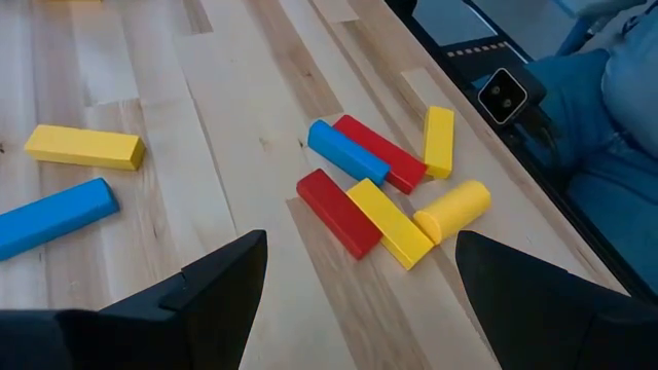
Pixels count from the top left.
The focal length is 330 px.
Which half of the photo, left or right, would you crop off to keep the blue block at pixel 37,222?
Right
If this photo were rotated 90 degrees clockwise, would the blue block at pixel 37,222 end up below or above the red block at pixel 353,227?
Above
